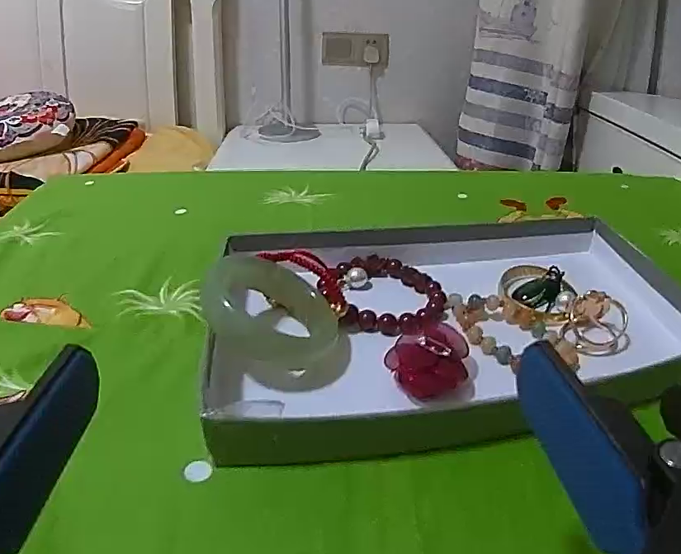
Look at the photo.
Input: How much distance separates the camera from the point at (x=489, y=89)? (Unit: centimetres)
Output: ~101.0 cm
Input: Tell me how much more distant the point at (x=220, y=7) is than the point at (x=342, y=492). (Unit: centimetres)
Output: ~94.6 cm
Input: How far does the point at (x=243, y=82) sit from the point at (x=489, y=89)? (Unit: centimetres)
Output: ~64.8 cm
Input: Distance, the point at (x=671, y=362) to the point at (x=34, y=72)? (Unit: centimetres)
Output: ~151.8 cm
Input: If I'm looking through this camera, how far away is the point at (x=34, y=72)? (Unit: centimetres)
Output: ~115.8 cm
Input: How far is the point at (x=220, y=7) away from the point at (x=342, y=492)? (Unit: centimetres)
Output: ~126.3 cm
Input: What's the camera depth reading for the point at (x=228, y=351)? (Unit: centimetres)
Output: ~27.2 cm
